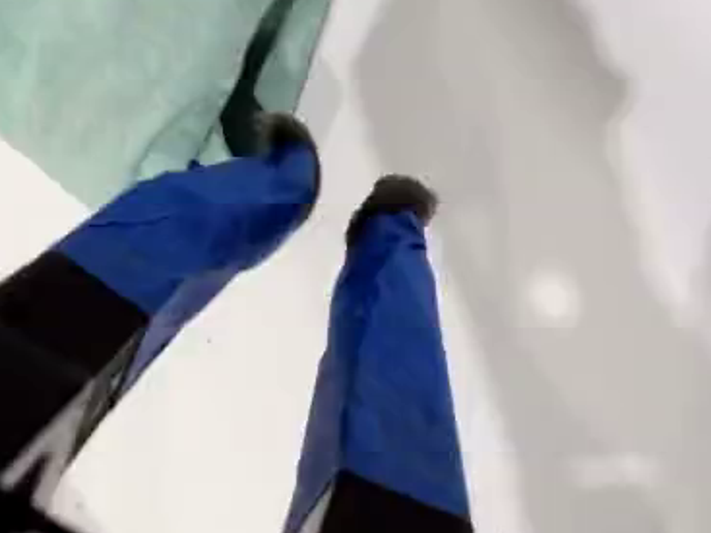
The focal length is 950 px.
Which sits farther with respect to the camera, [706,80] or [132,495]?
[132,495]

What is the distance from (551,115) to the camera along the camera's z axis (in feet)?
0.822

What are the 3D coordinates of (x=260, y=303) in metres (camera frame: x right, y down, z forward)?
(-0.032, 0.012, 0.315)

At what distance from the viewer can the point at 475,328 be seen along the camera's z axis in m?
0.281

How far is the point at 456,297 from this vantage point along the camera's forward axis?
0.279 meters

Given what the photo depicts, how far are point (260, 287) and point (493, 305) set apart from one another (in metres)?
0.081

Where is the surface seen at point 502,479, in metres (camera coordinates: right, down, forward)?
(0.045, 0.065, 0.291)

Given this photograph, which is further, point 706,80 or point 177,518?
point 177,518

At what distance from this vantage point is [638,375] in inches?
10.37

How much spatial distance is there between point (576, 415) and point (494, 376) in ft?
0.084

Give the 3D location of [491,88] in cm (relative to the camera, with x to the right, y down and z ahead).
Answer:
(3.6, -4.8, 25.5)

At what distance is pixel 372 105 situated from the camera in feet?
0.892

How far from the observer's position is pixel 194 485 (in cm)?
34.6

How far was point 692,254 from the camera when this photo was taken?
249mm

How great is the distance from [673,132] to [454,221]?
65mm

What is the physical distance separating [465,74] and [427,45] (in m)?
0.013

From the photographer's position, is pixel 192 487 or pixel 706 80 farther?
pixel 192 487

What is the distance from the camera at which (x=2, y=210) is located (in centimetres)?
35.2

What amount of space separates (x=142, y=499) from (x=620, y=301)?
0.649ft

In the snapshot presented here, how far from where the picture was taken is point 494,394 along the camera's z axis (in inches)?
11.19

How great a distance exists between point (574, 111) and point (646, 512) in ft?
0.382
